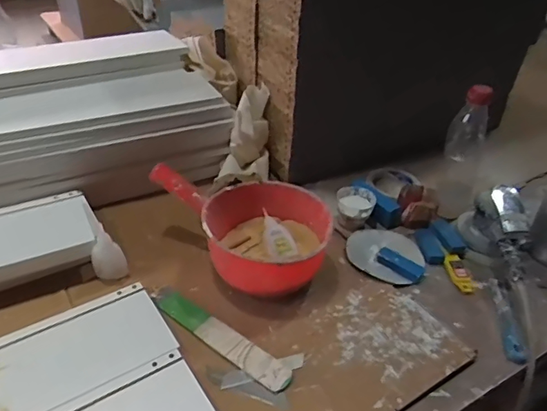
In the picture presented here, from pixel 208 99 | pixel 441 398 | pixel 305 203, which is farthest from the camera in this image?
pixel 208 99

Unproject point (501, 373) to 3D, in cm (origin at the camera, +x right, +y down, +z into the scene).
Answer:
(27.1, 20.0, 57.1)

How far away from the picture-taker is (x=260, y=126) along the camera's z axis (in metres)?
0.855

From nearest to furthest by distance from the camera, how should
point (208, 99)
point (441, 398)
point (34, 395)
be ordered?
point (34, 395)
point (441, 398)
point (208, 99)

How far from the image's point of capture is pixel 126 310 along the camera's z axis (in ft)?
1.958

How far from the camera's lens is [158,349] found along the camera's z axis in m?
0.555

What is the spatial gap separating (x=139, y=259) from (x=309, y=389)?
1.043 feet

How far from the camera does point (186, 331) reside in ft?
1.912

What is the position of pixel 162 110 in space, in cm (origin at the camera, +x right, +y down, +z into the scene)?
(-19.5, -16.7, 84.6)

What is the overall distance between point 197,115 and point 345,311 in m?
0.419

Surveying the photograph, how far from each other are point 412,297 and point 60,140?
0.621 meters

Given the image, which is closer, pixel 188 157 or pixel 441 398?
pixel 441 398

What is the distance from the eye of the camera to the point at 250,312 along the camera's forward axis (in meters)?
0.631

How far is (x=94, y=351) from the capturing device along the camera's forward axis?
0.543 meters

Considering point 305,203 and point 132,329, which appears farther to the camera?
point 305,203

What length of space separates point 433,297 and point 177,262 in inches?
14.47

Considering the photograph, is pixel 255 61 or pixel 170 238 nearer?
pixel 170 238

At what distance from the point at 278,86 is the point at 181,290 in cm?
36.8

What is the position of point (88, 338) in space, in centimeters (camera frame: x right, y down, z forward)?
(-21.4, 15.3, 55.5)

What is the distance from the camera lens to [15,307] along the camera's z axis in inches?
24.10

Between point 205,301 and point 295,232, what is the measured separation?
16.1 cm

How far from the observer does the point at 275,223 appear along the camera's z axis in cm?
70.5

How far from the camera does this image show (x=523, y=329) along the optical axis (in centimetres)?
63.0
